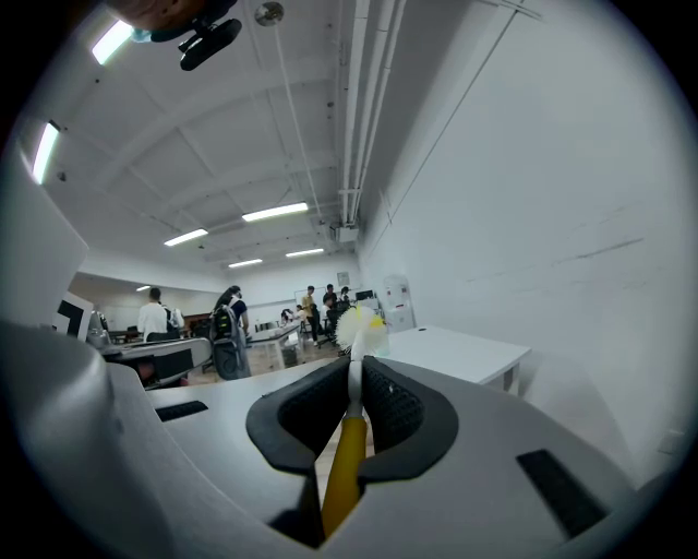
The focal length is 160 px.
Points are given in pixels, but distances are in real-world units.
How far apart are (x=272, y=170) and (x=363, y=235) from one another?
2.65 meters

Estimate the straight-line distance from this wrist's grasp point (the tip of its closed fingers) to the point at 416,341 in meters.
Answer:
1.02

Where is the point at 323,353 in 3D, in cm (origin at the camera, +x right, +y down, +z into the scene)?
(-72.7, 173.4, 350.5)

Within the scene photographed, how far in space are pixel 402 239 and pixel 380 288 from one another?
178.8 centimetres

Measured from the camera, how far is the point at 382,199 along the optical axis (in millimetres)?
2530

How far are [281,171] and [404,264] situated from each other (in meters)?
2.82

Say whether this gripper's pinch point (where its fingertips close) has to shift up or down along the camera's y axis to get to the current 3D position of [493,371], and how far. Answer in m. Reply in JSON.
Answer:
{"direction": "down", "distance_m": 0.264}

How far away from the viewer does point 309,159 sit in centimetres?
259.9

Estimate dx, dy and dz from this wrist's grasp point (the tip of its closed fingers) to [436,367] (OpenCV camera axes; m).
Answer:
(0.337, 0.315, 0.474)

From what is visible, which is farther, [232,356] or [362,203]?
[362,203]

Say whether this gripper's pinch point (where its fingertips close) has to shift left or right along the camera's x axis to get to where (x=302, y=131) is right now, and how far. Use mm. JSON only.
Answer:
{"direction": "left", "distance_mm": 829}

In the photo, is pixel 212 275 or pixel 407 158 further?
pixel 212 275

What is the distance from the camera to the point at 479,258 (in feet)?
2.99

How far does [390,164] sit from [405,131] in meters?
0.56

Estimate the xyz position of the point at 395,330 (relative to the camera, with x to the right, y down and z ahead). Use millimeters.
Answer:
(514, 687, 2031)

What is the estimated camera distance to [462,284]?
1105 millimetres

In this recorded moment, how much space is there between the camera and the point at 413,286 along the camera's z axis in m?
1.96

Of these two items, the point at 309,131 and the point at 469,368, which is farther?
the point at 309,131

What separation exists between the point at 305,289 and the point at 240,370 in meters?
3.52

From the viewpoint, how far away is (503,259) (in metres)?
0.73

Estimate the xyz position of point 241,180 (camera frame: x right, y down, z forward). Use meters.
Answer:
(-2.229, -1.884, 2.576)

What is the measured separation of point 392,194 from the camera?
211.9 cm

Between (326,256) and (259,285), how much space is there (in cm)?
241.4

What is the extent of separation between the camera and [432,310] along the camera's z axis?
5.204 ft

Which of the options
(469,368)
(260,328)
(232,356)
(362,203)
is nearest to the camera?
(469,368)

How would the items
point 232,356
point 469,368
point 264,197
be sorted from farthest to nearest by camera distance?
1. point 264,197
2. point 232,356
3. point 469,368

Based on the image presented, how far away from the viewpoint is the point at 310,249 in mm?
5003
